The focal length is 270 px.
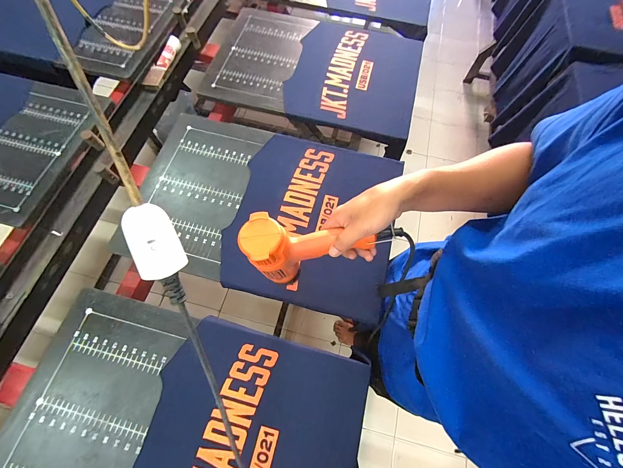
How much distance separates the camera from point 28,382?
517mm

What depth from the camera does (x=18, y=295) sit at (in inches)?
21.83

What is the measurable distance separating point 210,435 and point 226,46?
992mm

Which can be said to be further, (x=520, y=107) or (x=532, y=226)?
(x=520, y=107)

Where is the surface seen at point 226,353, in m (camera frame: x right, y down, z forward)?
(-0.162, 0.227, 0.521)

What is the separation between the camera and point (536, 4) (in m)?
1.116

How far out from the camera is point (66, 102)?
766 millimetres

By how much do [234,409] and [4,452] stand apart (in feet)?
1.280

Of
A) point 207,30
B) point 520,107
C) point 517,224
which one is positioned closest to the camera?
point 517,224

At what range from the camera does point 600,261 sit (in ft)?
0.648

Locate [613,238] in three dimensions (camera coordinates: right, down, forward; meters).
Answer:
(0.213, 0.003, 0.194)

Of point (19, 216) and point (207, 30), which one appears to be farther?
point (207, 30)

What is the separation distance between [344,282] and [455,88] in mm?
2072

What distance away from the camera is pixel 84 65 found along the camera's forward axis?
31.65 inches

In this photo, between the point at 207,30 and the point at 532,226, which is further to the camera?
the point at 207,30

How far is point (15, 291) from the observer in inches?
21.99

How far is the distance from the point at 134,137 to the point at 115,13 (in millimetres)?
511

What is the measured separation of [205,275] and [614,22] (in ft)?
4.990

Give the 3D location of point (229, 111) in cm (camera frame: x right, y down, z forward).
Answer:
(-23.3, -34.8, 78.5)

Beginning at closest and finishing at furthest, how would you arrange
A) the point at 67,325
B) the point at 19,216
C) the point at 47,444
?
the point at 47,444
the point at 67,325
the point at 19,216

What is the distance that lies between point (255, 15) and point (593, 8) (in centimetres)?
114.8

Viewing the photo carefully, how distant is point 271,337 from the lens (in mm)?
537

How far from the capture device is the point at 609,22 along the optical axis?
0.926 m
